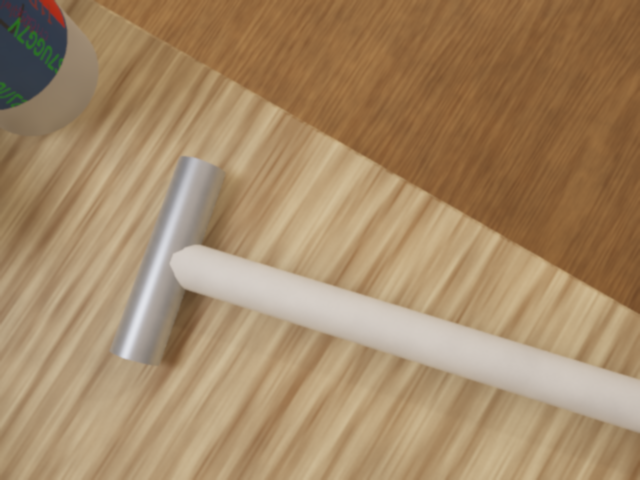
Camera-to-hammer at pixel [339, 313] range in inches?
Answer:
12.4 inches
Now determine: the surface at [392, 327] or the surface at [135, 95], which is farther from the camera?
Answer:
the surface at [135, 95]
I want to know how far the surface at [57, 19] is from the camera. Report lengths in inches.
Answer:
12.9 inches
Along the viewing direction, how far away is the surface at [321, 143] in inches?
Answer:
14.1 inches
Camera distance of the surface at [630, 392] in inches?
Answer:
11.8 inches
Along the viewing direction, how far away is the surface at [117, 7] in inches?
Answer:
48.7 inches
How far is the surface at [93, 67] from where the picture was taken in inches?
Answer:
14.6 inches
